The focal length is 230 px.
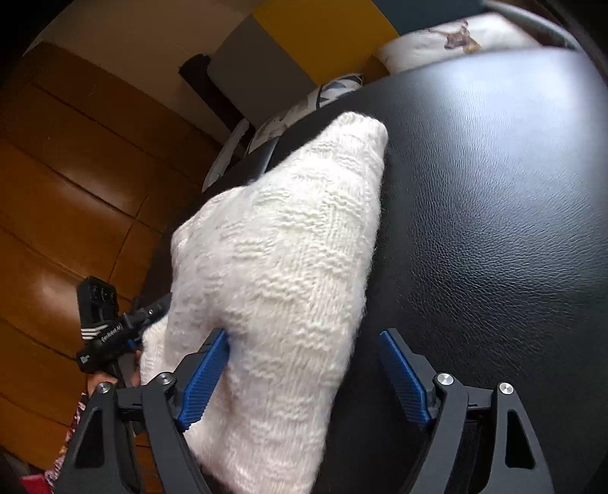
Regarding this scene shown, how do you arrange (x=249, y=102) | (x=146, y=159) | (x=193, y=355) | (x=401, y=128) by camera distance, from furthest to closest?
(x=146, y=159) → (x=249, y=102) → (x=401, y=128) → (x=193, y=355)

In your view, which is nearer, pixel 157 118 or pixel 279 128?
pixel 279 128

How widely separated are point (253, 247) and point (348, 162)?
0.086 meters

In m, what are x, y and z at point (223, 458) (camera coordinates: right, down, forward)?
(-0.046, 0.112, 0.094)

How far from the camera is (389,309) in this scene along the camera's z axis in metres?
0.131

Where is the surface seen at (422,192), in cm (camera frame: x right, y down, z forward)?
(8.6, -5.2, 14.6)

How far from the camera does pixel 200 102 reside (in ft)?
3.462

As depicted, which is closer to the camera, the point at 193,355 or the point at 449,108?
the point at 193,355

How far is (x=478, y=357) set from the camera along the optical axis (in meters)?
0.084

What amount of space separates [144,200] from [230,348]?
1276mm

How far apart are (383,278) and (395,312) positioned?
0.024 m

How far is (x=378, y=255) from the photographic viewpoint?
151 mm

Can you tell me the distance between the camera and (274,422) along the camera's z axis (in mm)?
96

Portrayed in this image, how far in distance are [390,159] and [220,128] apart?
1.434 meters

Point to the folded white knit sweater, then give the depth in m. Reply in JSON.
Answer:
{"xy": [281, 274], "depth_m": 0.111}

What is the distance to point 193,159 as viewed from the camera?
124.4 centimetres

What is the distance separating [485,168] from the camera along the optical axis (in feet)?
0.380

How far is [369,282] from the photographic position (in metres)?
0.148

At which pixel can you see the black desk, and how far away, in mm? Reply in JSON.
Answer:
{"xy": [494, 212], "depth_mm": 104}
